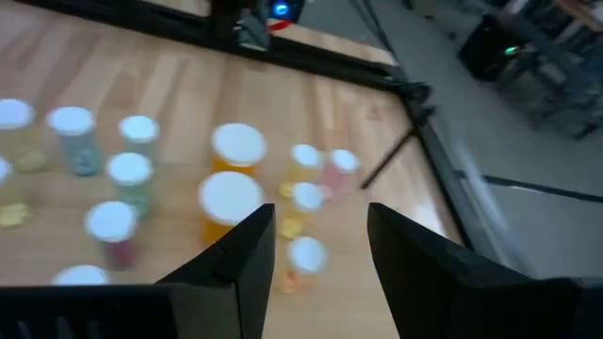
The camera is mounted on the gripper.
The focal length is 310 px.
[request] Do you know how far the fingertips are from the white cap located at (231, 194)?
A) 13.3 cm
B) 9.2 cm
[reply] A
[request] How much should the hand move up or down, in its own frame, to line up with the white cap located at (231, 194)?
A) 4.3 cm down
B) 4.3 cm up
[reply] A
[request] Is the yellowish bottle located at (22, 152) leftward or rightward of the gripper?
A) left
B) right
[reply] A
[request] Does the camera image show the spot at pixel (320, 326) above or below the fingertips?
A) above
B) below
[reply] B
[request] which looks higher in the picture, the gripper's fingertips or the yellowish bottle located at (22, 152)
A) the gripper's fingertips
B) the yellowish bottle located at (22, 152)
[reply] B
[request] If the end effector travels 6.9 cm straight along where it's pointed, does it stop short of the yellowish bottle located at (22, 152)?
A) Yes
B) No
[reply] A
